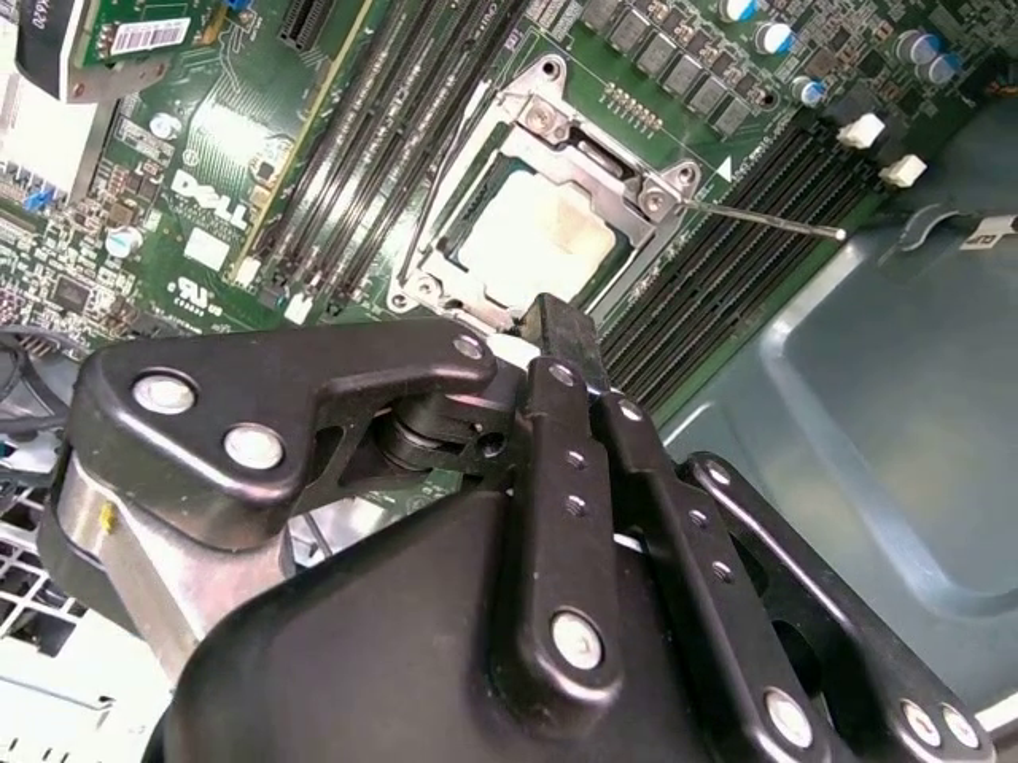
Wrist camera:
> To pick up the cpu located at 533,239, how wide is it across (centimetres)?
4.3cm
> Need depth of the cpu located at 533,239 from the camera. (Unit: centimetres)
21.2cm
